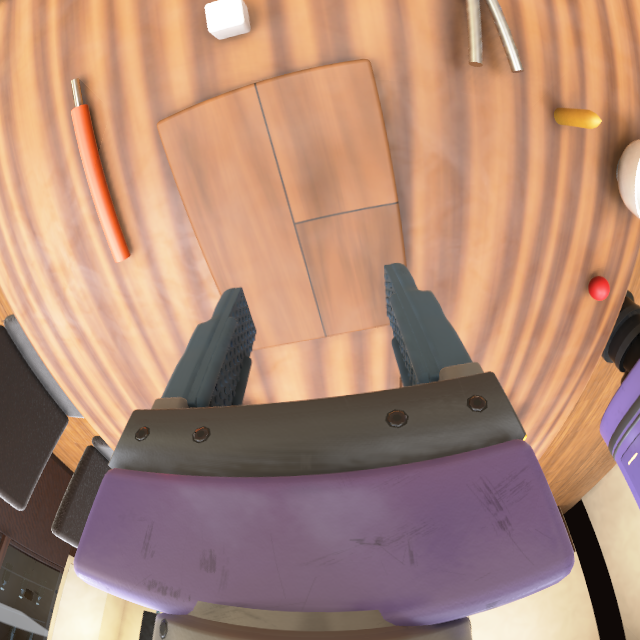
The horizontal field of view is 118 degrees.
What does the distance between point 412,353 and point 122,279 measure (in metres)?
0.281

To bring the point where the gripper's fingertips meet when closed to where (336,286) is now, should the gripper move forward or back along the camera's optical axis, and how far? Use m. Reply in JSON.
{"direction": "forward", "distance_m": 0.099}

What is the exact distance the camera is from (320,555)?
0.038 m

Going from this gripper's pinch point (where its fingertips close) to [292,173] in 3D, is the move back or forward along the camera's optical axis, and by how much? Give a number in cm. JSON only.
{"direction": "forward", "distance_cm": 4.7}

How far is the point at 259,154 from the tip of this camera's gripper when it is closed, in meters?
0.119

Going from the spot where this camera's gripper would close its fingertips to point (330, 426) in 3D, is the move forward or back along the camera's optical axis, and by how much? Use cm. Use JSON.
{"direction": "back", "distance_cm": 9.2}

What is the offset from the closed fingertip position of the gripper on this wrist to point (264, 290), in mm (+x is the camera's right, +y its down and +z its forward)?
(-44, -14, 100)

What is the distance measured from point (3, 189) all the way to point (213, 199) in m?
0.272

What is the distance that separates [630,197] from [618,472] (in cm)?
507.1

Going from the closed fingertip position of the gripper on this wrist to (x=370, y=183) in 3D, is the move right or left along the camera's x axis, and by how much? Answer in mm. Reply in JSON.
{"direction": "right", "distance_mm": 38}

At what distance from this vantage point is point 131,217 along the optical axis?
22.4 cm

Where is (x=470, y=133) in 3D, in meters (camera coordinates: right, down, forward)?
(0.116, -0.143, 0.188)

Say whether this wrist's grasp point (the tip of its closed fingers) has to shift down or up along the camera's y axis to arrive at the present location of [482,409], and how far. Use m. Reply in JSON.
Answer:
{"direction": "down", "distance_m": 0.029}

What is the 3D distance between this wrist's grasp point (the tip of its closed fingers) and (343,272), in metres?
0.098

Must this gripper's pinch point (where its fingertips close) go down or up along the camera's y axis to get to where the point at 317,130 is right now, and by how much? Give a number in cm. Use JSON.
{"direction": "up", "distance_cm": 11.8}

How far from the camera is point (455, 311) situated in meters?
0.280

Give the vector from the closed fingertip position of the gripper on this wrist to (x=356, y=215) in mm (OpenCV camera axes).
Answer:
(29, -67, 65)

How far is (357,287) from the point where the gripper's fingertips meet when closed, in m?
0.106

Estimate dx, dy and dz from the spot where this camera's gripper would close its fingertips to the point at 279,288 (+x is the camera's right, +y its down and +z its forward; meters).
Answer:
(-0.031, -0.016, 0.100)

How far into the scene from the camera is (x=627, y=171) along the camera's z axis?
15.6cm
